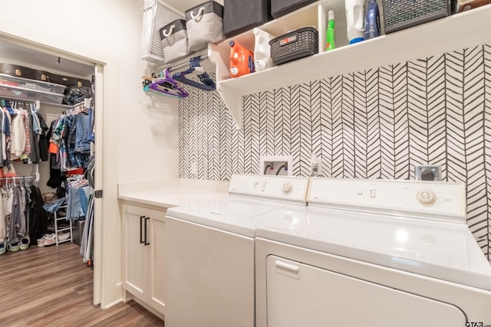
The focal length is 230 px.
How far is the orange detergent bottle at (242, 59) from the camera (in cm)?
148.2
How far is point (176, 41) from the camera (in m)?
1.749
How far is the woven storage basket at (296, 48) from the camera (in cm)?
120.7
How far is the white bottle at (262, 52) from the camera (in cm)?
137.5
